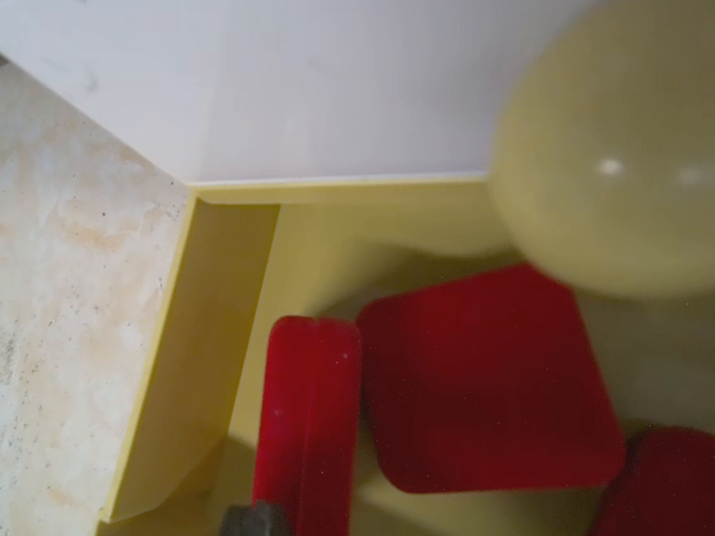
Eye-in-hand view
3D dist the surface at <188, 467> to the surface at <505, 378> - 0.103 m
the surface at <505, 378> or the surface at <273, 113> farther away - The surface at <505, 378>
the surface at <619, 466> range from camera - 0.112 m
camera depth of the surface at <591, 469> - 0.113 m
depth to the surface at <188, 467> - 0.137 m
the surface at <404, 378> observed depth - 0.126 m
